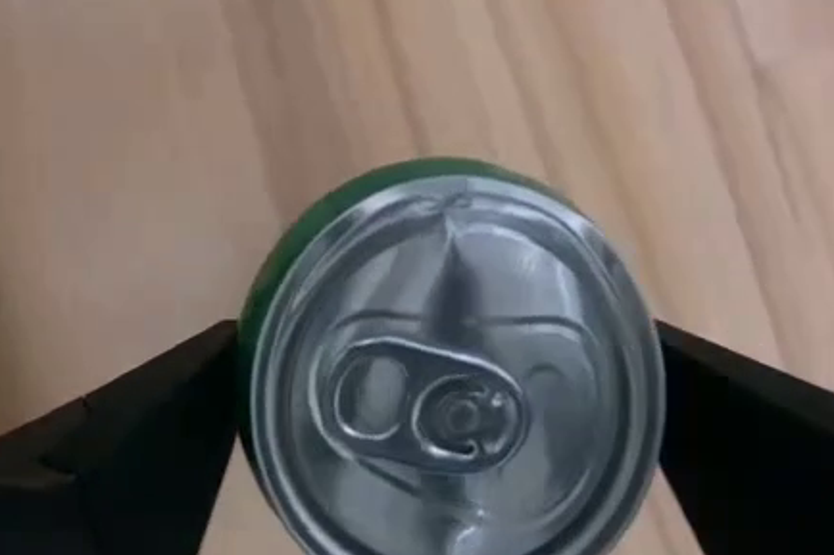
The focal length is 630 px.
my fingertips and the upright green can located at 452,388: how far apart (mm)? around 28mm
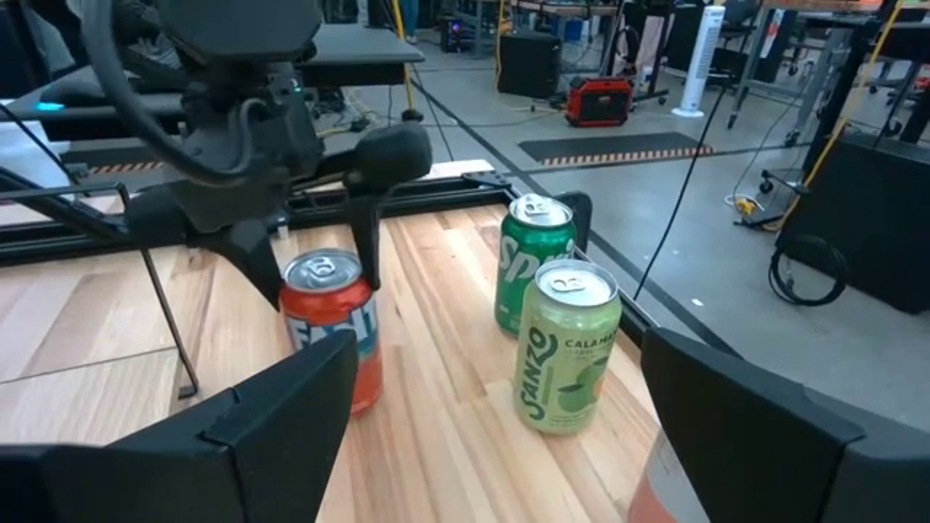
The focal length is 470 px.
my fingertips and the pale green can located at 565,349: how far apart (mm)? around 207mm
